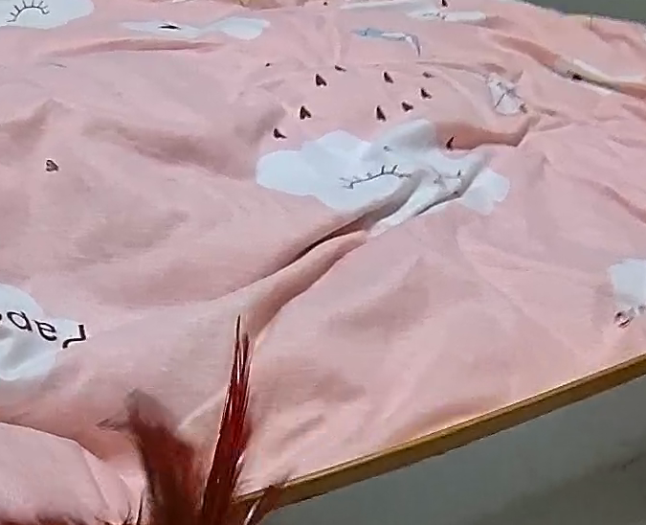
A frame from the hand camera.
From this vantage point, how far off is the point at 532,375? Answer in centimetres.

About 41.8 centimetres

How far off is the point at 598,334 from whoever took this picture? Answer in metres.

About 0.458 metres

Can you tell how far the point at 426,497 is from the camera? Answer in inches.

About 9.7 inches

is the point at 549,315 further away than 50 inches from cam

No

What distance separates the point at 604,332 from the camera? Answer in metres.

About 0.462 metres

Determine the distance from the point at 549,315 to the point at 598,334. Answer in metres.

About 0.036 metres

